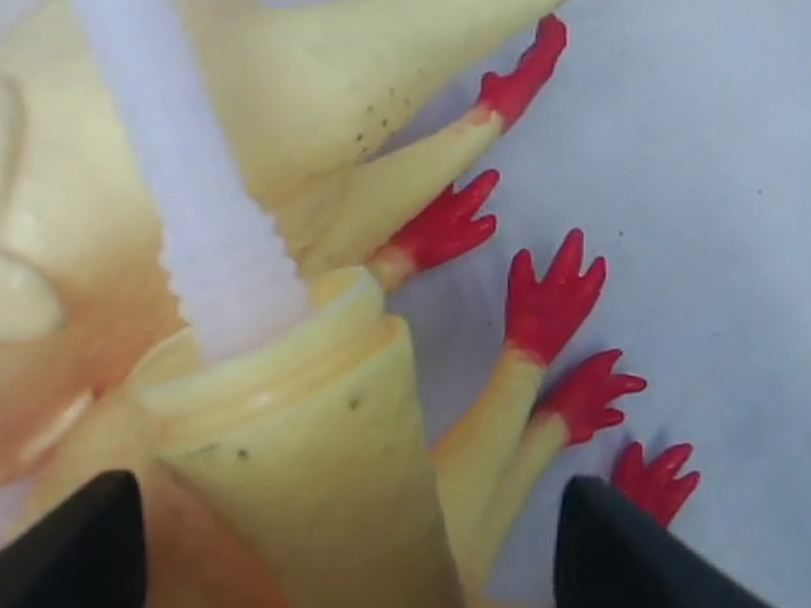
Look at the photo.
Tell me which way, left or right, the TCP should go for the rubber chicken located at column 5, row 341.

Left

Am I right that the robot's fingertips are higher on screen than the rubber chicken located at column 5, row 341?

No

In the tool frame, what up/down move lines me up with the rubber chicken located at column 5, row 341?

24 mm up

